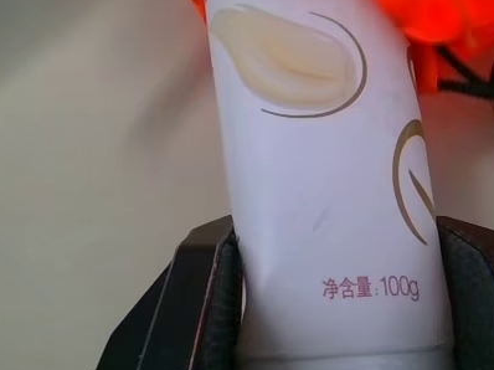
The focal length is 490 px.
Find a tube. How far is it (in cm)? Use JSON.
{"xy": [318, 219], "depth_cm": 8.1}
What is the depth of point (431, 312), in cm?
7.9
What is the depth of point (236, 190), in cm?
9.1
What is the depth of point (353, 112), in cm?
8.8
